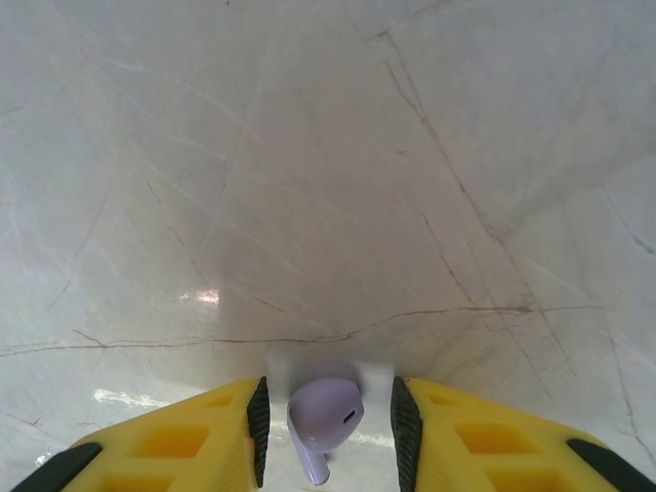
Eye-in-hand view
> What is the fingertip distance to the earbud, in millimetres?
7 millimetres.
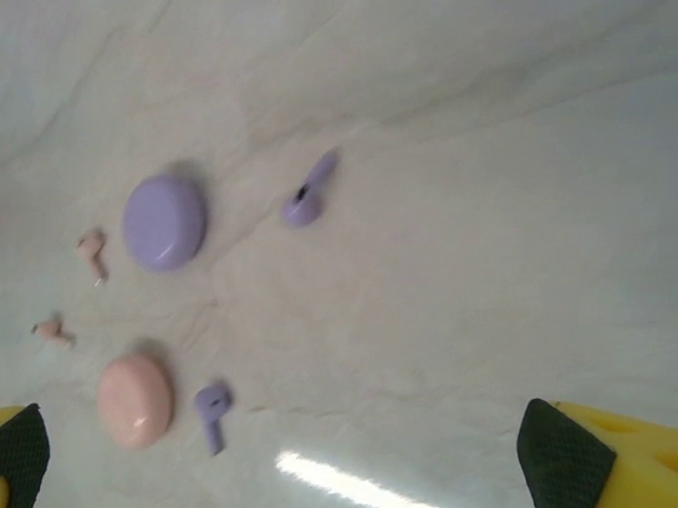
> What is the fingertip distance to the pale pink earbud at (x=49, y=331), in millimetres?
275 millimetres.
